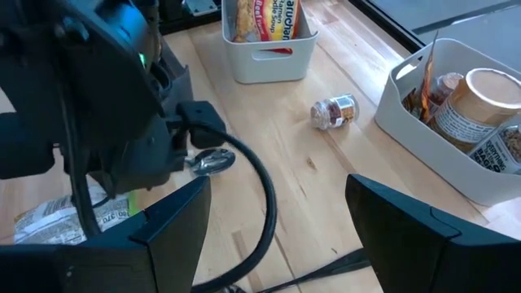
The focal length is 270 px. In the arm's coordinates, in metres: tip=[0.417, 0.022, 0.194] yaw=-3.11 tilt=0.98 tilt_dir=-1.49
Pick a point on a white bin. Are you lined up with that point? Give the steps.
White bin: pixel (491, 187)
Where the gripper would land if lowered vertically: (285, 276)
Offset right in the picture ≈ 0.227 m
Offset up in the picture ≈ 0.079 m
Picture right, in the arm's axes = (cos(yaw), sin(yaw)) = (cos(-3.11), sin(-3.11)) = (-1.000, -0.032)
Picture up, in the arm's axes = (-sin(yaw), cos(yaw)) = (0.032, -1.000)
Move = offset right × picture right + offset up × picture up = 0.227 × (-1.000, -0.032) + 0.079 × (0.032, -1.000) = (-0.224, -0.086) m
Target = tip + move = (0.417, 0.022) + (-0.224, -0.086) = (0.193, -0.064) m
Distance to move = √((-0.224)² + (-0.086)²) = 0.240 m
Lined up (within 0.02 m)? 0.240 ≥ 0.02, so no
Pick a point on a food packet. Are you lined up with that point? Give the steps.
Food packet: pixel (266, 16)
Where the gripper would land if lowered vertically: (285, 276)
Offset right in the picture ≈ -0.009 m
Offset up in the picture ≈ 0.375 m
Picture right, in the arm's axes = (cos(yaw), sin(yaw)) = (cos(-3.11), sin(-3.11)) = (-1.000, -0.032)
Picture up, in the arm's axes = (-sin(yaw), cos(yaw)) = (0.032, -1.000)
Move = offset right × picture right + offset up × picture up = -0.009 × (-1.000, -0.032) + 0.375 × (0.032, -1.000) = (0.021, -0.375) m
Target = tip + move = (0.417, 0.022) + (0.021, -0.375) = (0.438, -0.353) m
Distance to move = √(0.021² + (-0.375)²) = 0.376 m
Lined up (within 0.02 m)? 0.376 ≥ 0.02, so no
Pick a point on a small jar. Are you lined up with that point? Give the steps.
Small jar: pixel (334, 111)
Where the gripper would land if lowered vertically: (285, 276)
Offset right in the picture ≈ 0.075 m
Offset up in the picture ≈ 0.193 m
Picture right, in the arm's axes = (cos(yaw), sin(yaw)) = (cos(-3.11), sin(-3.11)) = (-1.000, -0.032)
Picture up, in the arm's axes = (-sin(yaw), cos(yaw)) = (0.032, -1.000)
Move = offset right × picture right + offset up × picture up = 0.075 × (-1.000, -0.032) + 0.193 × (0.032, -1.000) = (-0.069, -0.195) m
Target = tip + move = (0.417, 0.022) + (-0.069, -0.195) = (0.348, -0.173) m
Distance to move = √((-0.069)² + (-0.195)²) = 0.207 m
Lined up (within 0.02 m)? 0.207 ≥ 0.02, so no
